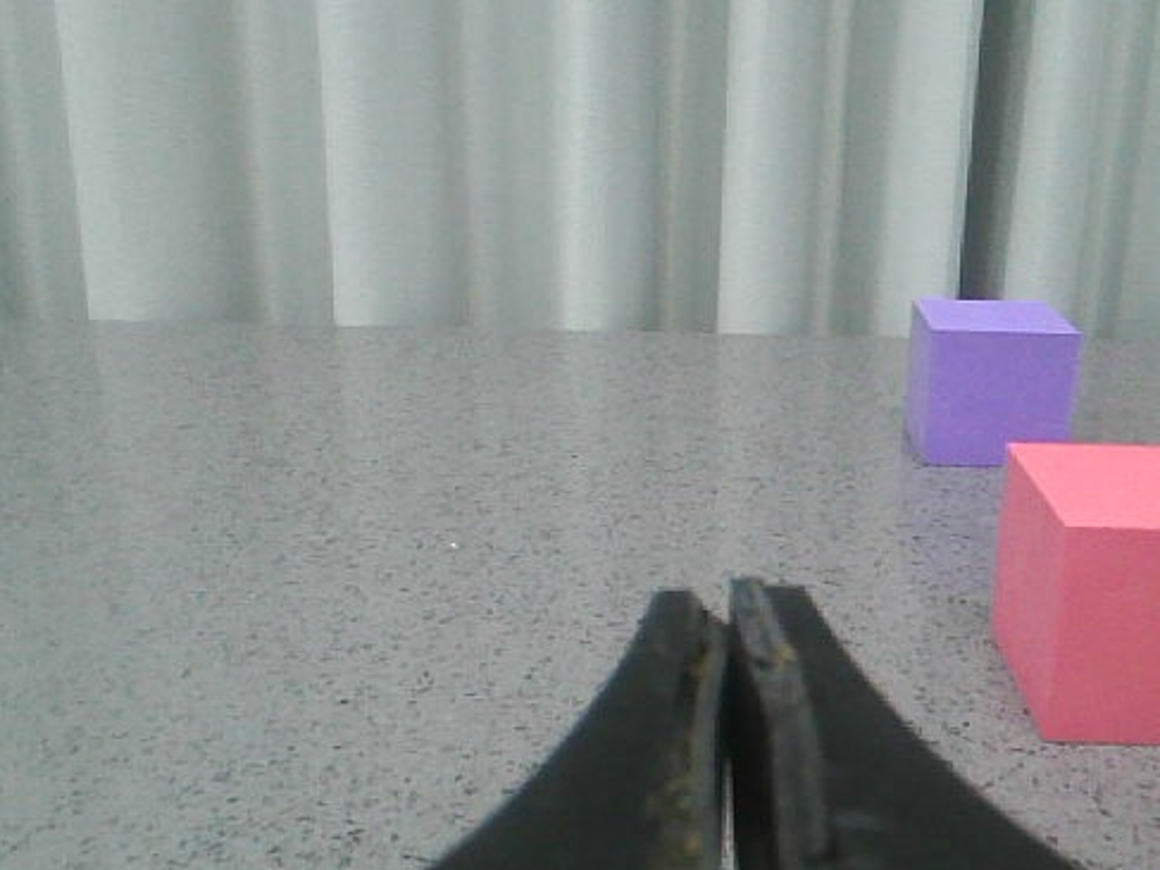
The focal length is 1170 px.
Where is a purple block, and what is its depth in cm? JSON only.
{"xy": [994, 363], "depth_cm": 47.9}
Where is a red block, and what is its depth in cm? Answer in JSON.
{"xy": [1146, 561], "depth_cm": 28.3}
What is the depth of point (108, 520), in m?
0.417
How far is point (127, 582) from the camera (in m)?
0.371
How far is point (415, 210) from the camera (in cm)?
69.3
